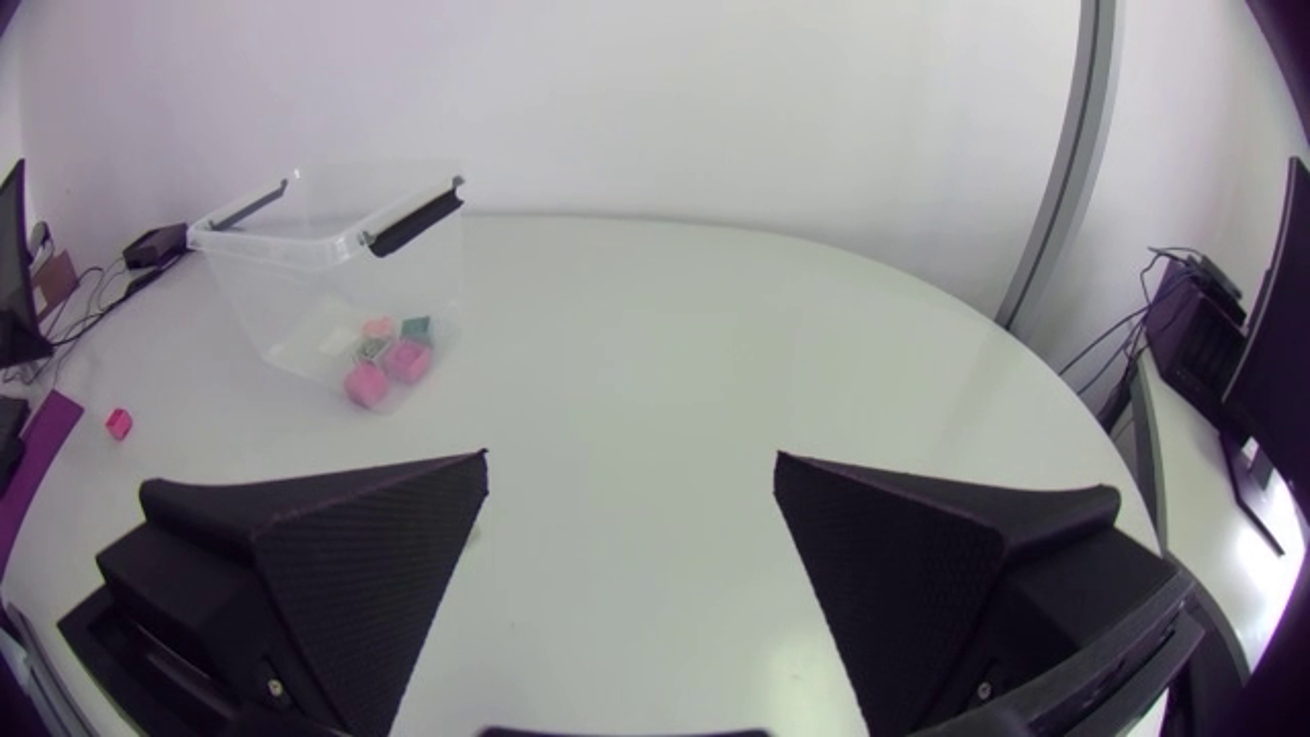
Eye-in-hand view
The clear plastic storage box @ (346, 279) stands 17.8 centimeters high.
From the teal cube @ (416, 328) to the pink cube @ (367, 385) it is 6.7 centimeters.
